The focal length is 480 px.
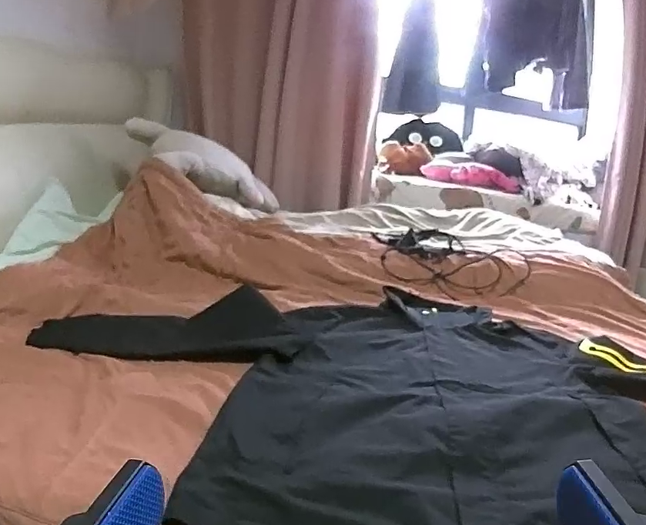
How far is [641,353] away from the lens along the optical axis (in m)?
0.846

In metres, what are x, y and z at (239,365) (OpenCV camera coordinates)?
(-0.127, 0.152, 0.693)

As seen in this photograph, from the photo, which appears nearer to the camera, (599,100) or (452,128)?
(599,100)

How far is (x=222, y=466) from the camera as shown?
1.412 feet

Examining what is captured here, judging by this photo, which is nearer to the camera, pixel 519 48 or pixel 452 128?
pixel 519 48

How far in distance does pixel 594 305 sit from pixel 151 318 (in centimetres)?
104.0

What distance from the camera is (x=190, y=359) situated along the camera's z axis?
703 millimetres

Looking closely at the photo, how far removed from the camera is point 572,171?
7.023 feet

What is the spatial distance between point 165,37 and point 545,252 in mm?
1877

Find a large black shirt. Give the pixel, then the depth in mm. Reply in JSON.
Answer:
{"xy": [414, 429], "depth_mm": 514}

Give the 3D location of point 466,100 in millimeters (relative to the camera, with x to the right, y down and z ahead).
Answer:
(845, -999, 2658)

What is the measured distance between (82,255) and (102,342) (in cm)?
45.8

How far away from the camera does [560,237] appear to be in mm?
1545

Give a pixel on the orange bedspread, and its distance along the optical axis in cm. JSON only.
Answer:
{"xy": [45, 405], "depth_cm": 51.8}

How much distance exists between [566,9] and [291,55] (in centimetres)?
145.5

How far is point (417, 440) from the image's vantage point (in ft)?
1.609

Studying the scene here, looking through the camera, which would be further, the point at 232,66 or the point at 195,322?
the point at 232,66

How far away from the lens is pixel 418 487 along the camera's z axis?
16.40 inches

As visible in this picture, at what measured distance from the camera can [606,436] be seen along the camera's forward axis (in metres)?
0.512
